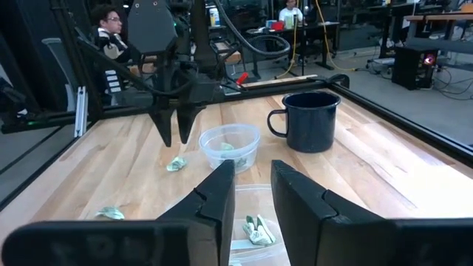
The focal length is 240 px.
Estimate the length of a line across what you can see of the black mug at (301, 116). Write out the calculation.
Physical size ~ 11.9 cm
Endpoints: (296, 150), (306, 92)
Size in pixels = sqrt((306 - 296)**2 + (150 - 92)**2) = 59 px
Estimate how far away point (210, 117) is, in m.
0.654
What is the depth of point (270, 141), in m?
0.497
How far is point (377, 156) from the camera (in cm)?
40.5
